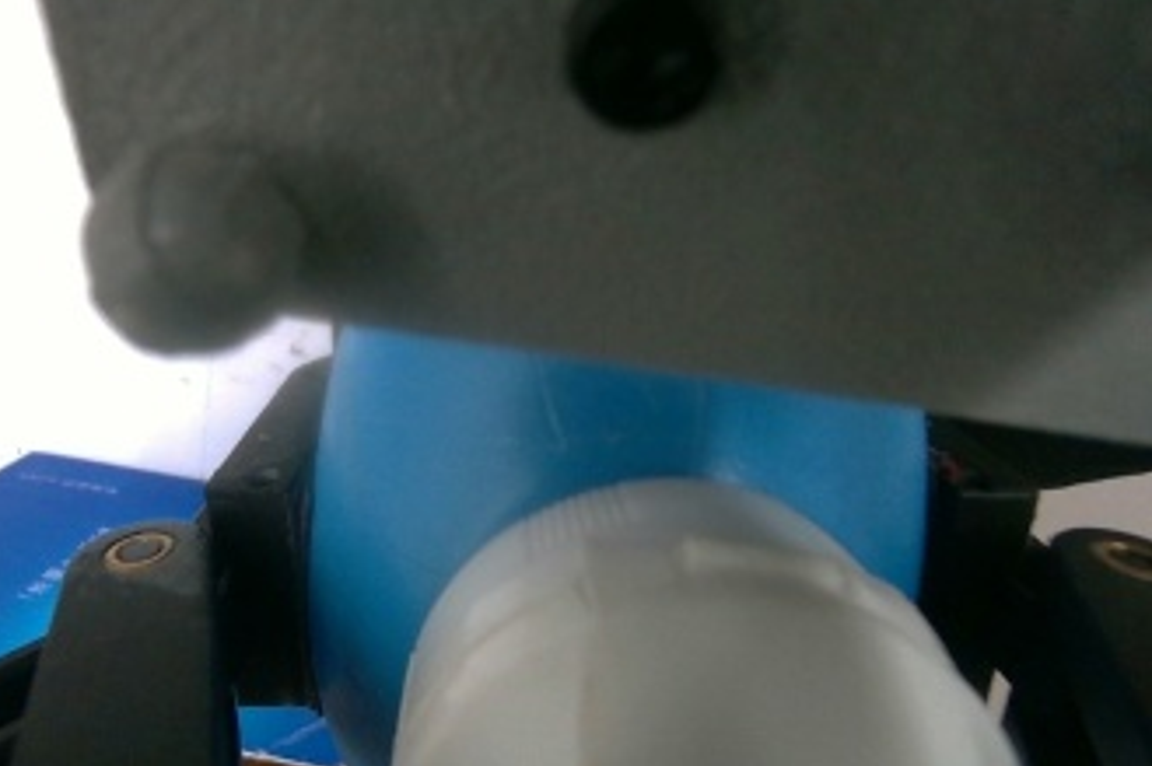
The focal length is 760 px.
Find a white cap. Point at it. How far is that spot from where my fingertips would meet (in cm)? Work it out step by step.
Where the fingertips would meet: pixel (566, 404), depth: about 11.4 cm
White cap: pixel (688, 634), depth: about 4.8 cm
Ahead = object depth - fingertip depth = 4.8 - 11.4 = -6.6 cm
Right of the fingertips: about 0.2 cm
Down from the fingertips: about 1.1 cm
Total distance = sqrt(ahead^2 + right^2 + down^2) = sqrt((-6.6)^2 + 0.2^2 + 1.1^2) = 6.7 cm
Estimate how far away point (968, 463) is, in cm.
8.0
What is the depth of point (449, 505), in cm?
6.6
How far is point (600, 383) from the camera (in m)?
0.064
